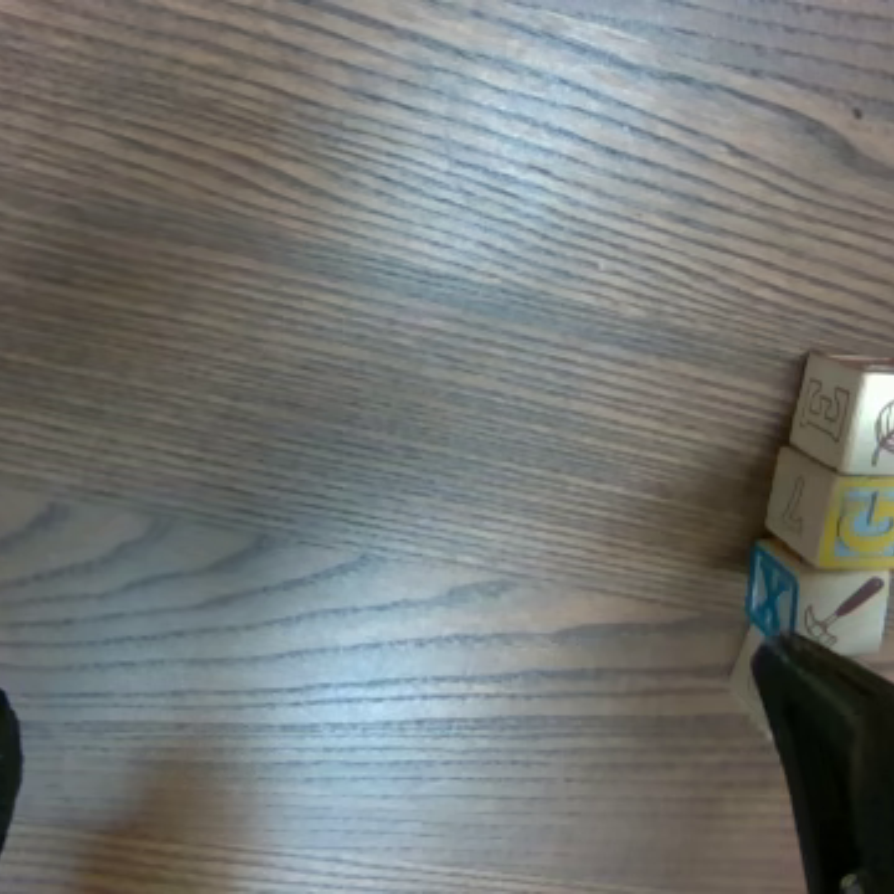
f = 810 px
[request] Is the target, the white block at [872, 413], left or right of where the fingers are?
[reply] right
[request] What is the distance between the camera and the white block at [872, 413]? In centimeters, please. Number only.
[reply] 22.8
